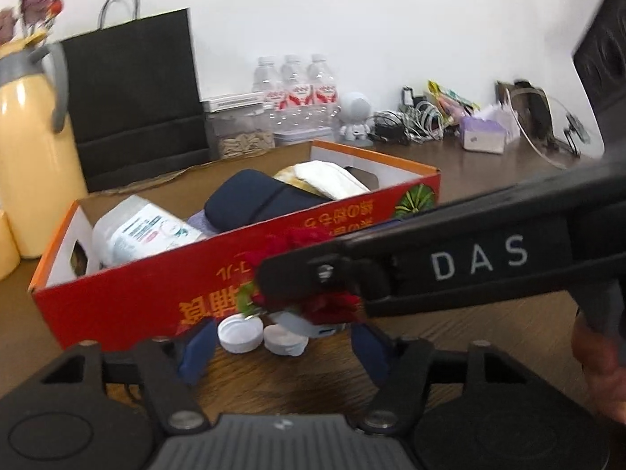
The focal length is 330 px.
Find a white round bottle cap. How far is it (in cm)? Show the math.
Position in the image: (281, 342)
Endpoints: (263, 333), (303, 351)
Apparent size = sqrt((303 - 263)^2 + (351 - 333)^2) = 44 px
Real size: about 2.8 cm
Depth = focal length * real size / apparent size = 330 * 2.8 / 44 = 21.0 cm
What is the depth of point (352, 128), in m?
0.752
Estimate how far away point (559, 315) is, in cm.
20.1
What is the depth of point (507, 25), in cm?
89.2
